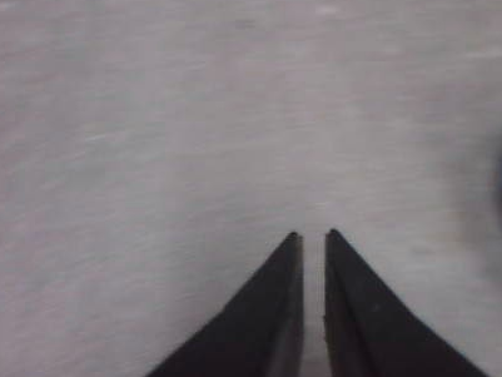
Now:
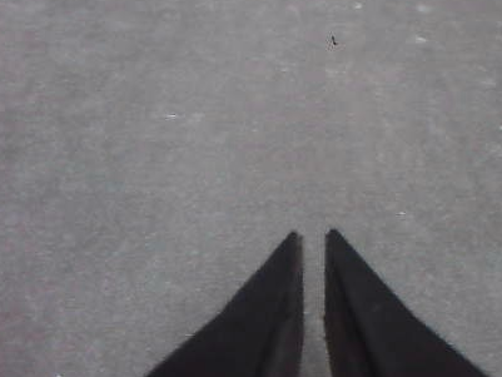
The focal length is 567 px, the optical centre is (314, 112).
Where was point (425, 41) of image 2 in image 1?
[331, 11]
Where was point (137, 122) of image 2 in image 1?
[65, 151]
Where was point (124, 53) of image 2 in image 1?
[39, 73]
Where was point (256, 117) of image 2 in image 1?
[179, 125]
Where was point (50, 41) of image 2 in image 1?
out of view
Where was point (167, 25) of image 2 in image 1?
[76, 32]
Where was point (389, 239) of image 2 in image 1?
[313, 232]
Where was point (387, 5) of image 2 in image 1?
out of view
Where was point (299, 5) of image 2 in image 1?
out of view
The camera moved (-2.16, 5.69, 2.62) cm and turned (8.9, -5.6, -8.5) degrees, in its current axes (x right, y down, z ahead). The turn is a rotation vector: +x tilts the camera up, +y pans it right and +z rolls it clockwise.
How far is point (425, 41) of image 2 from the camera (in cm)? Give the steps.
In image 1: (331, 11)
Lens distortion: small
Without the rotation = (331, 11) rotated by (-8.9, 5.6, 8.5) degrees = (394, 107)
Disparity in y = 107 − 41 = 66 px
Pixels from centre = 107 − 112 = -5 px
Depth = (focal length × move down − pixels from centre × move ahead) / disparity = (567 × 5.69 − (-5) × 2.62) / 66 = (3226.23 − (-13.1)) / 66 = 3239.33 / 66 = 49.1 cm
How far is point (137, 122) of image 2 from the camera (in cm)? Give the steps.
In image 1: (65, 151)
Lens distortion: small
Without the rotation = (65, 151) rotated by (-8.9, 5.6, 8.5) degrees = (115, 205)
Disparity in y = 205 − 122 = 83 px
Pixels from centre = 205 − 112 = 93 px
Depth = (focal length × move down − pixels from centre × move ahead) / disparity = (567 × 5.69 − 93 × 2.62) / 83 = (3226.23 − 243.66) / 83 = 2982.57 / 83 = 35.9 cm
